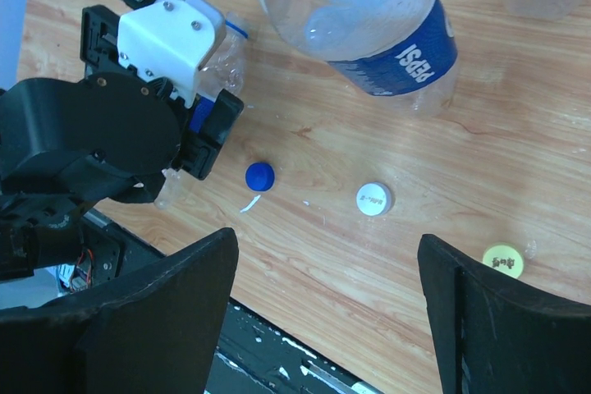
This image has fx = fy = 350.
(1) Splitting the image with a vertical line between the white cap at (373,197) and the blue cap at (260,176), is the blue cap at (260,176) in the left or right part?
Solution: left
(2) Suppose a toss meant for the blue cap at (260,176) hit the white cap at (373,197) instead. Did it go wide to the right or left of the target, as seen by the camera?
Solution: right
